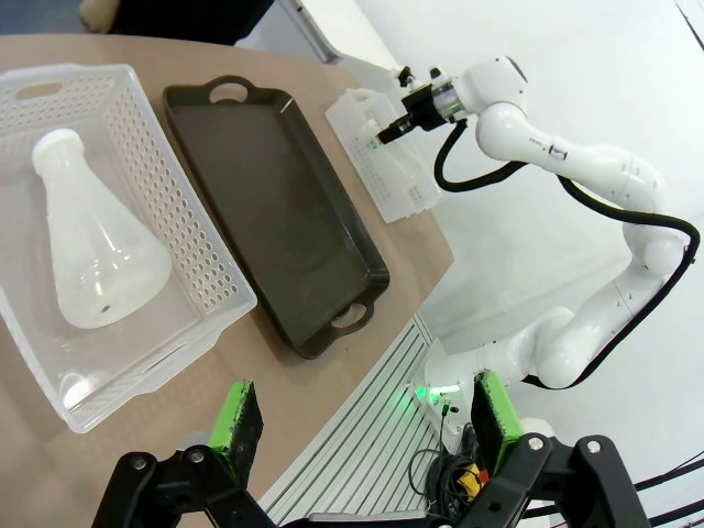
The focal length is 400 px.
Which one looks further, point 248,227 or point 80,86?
point 248,227

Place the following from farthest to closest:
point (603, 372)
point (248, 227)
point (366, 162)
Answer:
point (603, 372), point (366, 162), point (248, 227)

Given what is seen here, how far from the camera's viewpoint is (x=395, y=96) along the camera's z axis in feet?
5.251

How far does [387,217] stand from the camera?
81.0 centimetres

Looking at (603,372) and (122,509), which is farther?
(603,372)

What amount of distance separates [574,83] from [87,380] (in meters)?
1.664

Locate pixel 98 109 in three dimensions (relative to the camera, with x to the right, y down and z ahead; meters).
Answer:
(-0.275, -0.172, 0.347)

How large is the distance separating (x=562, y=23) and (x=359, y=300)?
1.383 meters

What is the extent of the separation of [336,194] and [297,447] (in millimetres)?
412

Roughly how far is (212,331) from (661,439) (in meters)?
2.118

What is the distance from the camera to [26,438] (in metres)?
0.214

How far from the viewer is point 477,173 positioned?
157.6 cm

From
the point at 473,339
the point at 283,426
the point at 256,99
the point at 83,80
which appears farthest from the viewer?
the point at 473,339

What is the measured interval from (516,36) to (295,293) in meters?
1.398

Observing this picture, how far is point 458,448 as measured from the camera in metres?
0.986

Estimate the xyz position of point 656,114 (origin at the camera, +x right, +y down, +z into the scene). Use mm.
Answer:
(1171, -592, 1135)

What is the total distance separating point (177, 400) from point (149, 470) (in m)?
0.288

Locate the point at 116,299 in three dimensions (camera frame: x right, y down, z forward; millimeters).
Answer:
(-177, 23, 263)

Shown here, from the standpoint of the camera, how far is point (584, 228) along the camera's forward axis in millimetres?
1467

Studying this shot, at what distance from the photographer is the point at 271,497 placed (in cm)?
51.5

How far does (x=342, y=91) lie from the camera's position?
0.911m

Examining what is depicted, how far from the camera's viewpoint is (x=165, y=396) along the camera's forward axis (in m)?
0.331

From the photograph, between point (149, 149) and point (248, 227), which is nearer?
point (149, 149)
